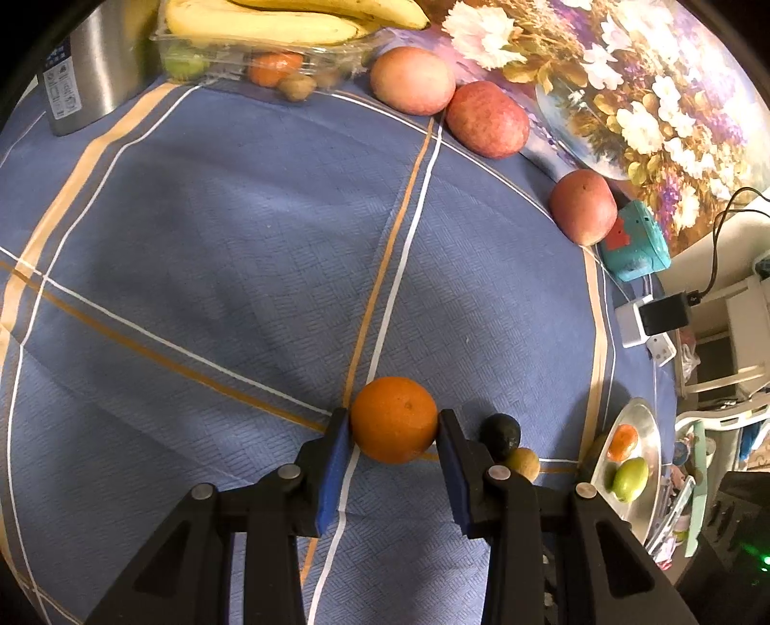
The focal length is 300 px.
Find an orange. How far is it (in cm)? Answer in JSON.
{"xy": [394, 415], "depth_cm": 10.8}
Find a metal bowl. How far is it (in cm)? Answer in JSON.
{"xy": [637, 413], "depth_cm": 21.7}
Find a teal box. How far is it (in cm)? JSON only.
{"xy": [635, 250], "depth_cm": 24.8}
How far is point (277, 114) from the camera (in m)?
0.15
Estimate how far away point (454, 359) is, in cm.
16.3
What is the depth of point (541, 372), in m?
0.19
